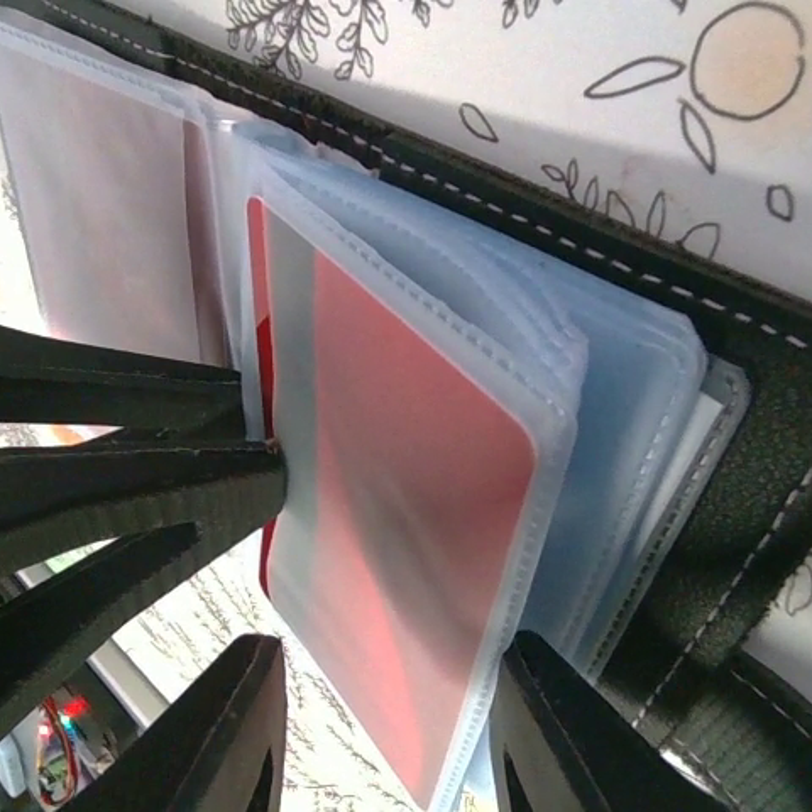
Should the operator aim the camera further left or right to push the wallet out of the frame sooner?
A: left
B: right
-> A
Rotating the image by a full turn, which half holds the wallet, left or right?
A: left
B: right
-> B
